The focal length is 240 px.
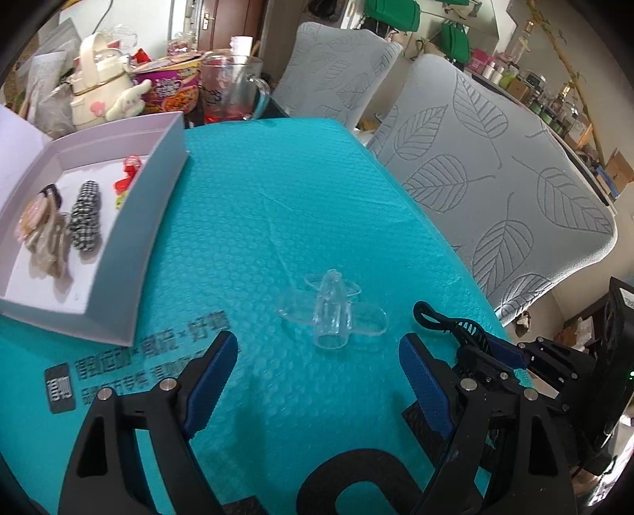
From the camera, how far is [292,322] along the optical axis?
0.164m

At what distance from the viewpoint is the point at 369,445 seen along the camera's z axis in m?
0.127

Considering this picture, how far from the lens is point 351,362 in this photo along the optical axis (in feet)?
0.515

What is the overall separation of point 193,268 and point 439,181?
14.32 inches

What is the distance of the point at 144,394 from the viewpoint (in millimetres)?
64

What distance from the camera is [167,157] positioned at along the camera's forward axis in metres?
0.176

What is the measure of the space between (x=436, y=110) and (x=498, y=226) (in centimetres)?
21.2

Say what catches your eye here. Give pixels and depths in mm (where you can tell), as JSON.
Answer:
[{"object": "clear hair clip", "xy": [331, 313]}, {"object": "teal mat", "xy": [277, 190], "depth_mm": 227}, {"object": "white box", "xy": [159, 206], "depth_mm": 175}]

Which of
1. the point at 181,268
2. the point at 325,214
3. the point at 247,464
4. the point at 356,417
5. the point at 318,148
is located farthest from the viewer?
the point at 318,148

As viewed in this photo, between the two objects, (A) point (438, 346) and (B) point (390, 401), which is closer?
(B) point (390, 401)

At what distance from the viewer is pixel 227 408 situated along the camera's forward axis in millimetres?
124

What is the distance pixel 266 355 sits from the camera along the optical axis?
5.84 inches

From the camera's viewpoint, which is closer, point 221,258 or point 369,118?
point 221,258

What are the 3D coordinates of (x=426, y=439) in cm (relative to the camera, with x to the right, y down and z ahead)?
(8.2, 12.7, 13.2)

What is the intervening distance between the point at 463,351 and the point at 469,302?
6.1 centimetres

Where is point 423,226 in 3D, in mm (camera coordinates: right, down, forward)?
(116, -45, 240)

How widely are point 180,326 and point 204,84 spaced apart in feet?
0.975

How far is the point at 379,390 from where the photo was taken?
0.491 ft
